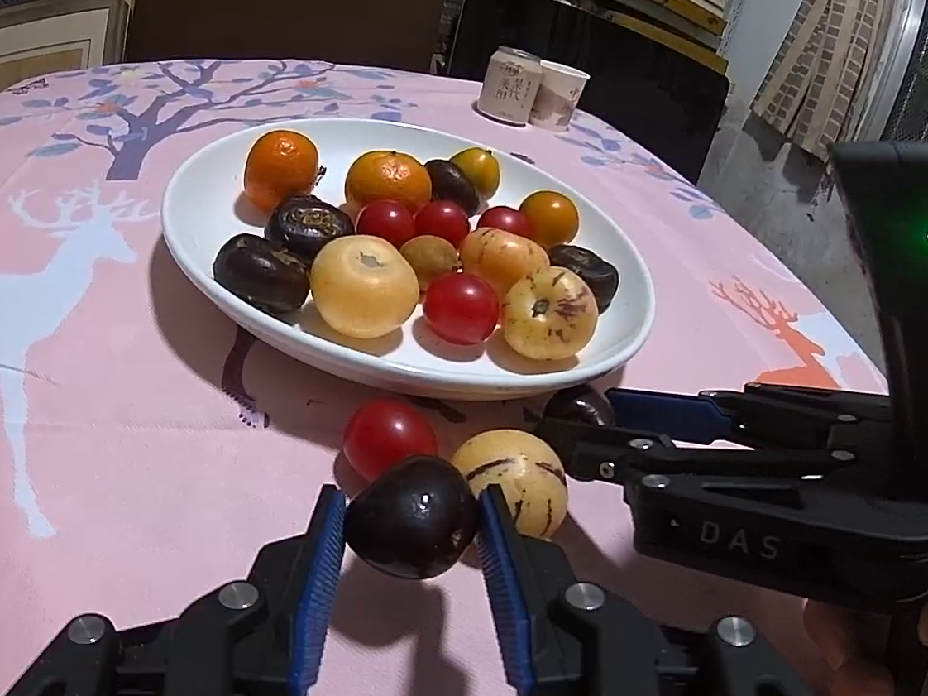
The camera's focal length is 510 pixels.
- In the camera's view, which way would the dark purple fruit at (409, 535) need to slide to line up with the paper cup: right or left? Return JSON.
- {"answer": "right"}
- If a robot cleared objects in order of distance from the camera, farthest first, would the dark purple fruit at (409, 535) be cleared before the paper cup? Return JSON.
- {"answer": "no"}
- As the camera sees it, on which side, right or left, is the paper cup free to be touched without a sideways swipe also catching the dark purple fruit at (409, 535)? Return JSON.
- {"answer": "right"}
